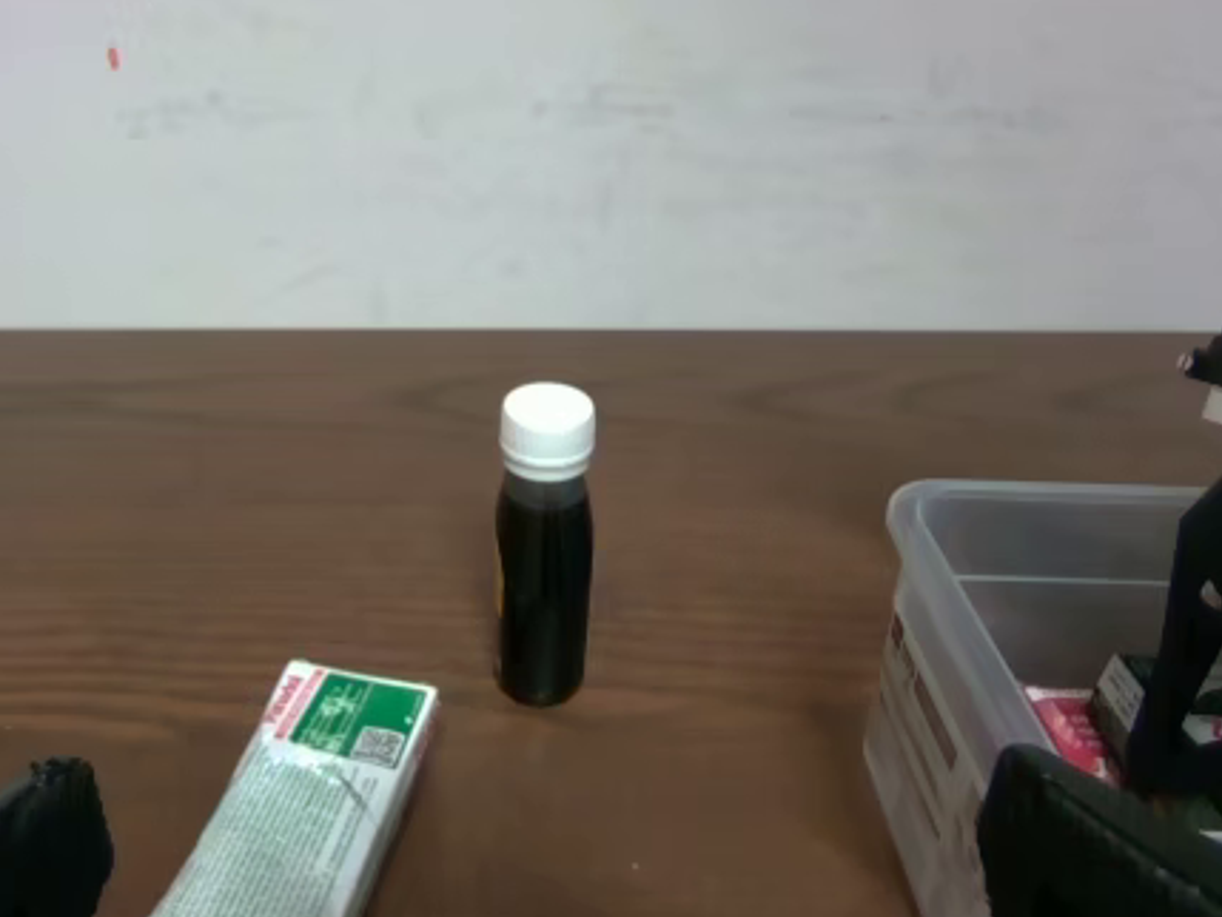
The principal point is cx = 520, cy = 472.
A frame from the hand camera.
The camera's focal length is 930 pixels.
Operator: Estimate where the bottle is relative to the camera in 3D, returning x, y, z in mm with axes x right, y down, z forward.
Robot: (7, -18, 287)
